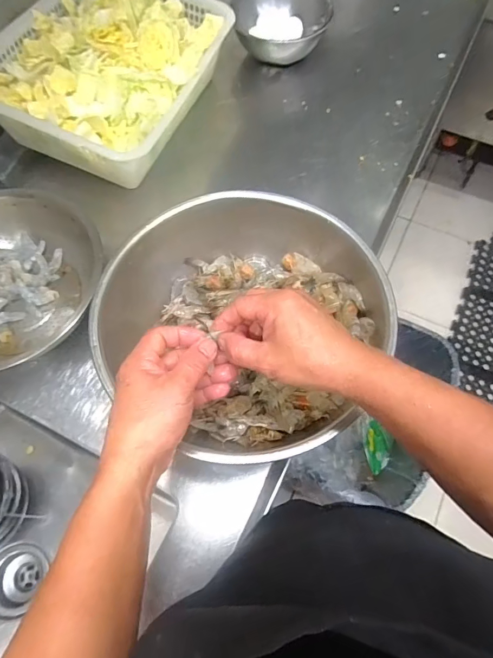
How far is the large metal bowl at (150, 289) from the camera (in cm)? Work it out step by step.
Endpoints: (87, 326), (397, 326)
Actual size ≈ 37.6 cm
Size in the image = 397 - 87 = 310 px
Focal length ≈ 420 px
Distance = focal length · actual size / size in the image = 420 · 37.6 / 310 = 50.9 cm
